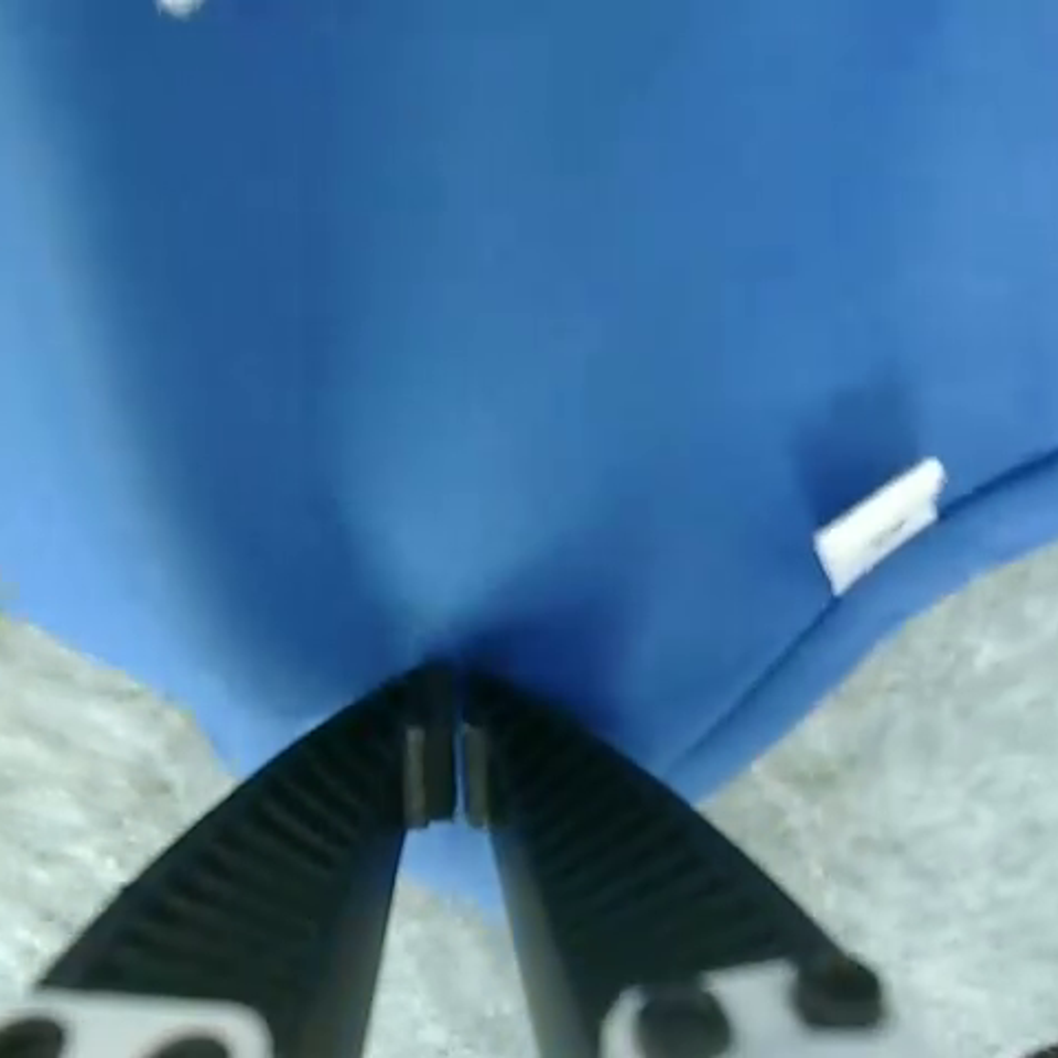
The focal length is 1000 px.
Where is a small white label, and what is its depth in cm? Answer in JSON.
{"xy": [882, 527], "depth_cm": 12.3}
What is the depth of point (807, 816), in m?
0.17
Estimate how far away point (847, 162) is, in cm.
9.7
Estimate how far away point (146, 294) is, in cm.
10.5
